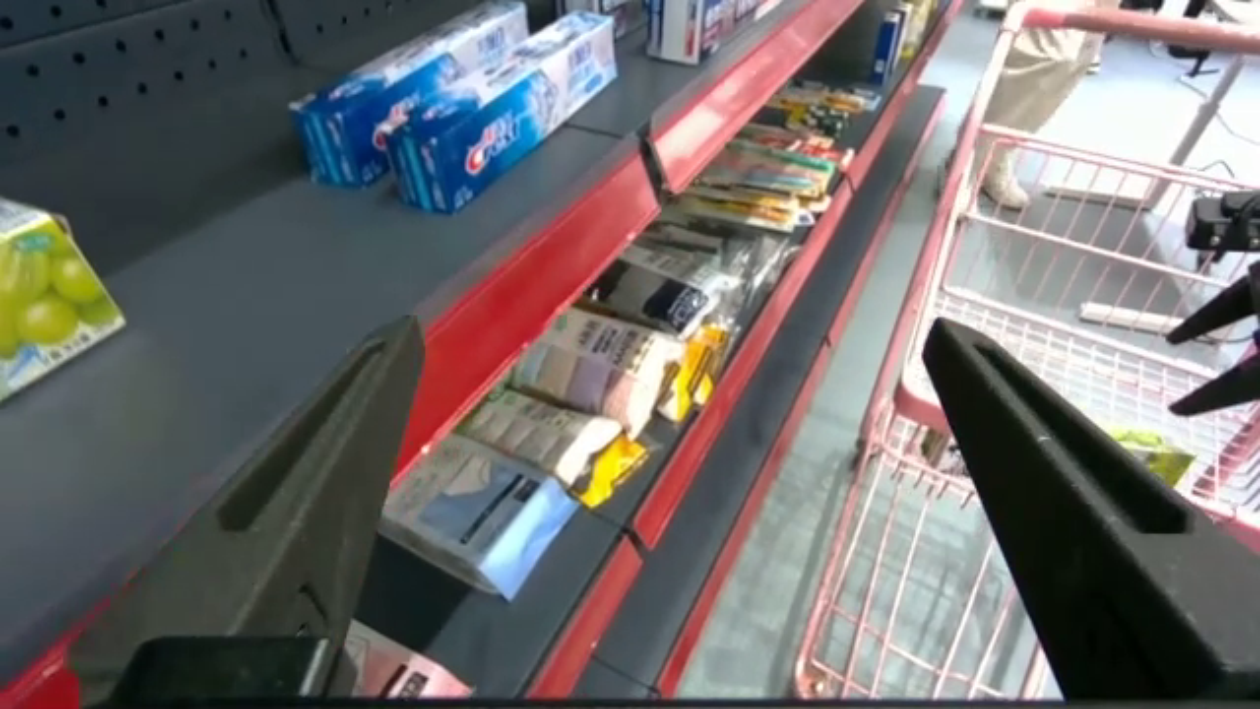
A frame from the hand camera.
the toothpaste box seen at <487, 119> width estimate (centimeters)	5
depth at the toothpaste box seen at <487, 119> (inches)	13
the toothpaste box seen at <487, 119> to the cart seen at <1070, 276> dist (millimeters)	1995
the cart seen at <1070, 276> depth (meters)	1.83
